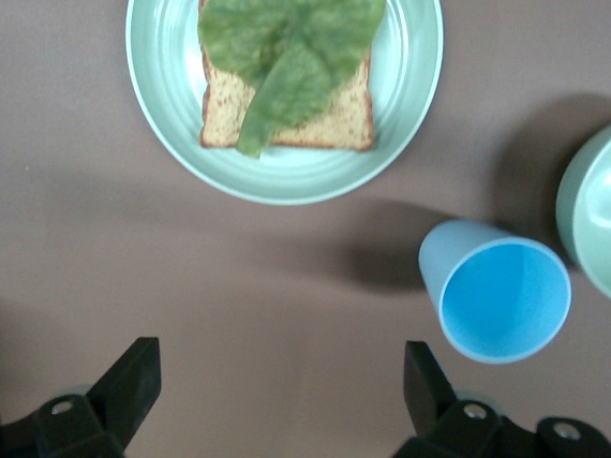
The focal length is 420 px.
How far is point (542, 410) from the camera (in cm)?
35.2
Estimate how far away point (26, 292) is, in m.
0.32
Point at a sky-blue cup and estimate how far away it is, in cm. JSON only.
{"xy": [500, 291], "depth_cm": 29.3}
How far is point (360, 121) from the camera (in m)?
0.27
